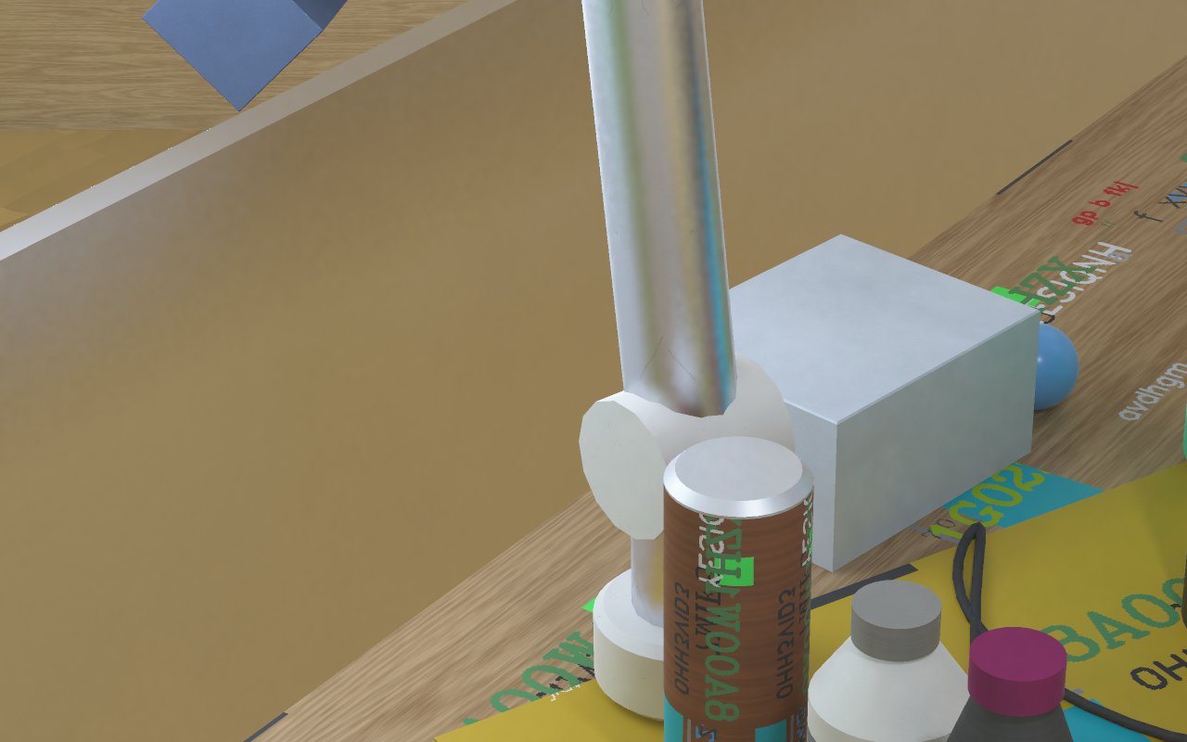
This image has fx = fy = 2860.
the box at <888, 384> observed depth	1190 millimetres.
the point at <822, 565> distance to camera	1199 millimetres.
the point at <682, 78> distance to camera	1009 millimetres.
depth of the point at <675, 732>	1045 millimetres.
the point at <177, 628> distance from lens	1363 millimetres.
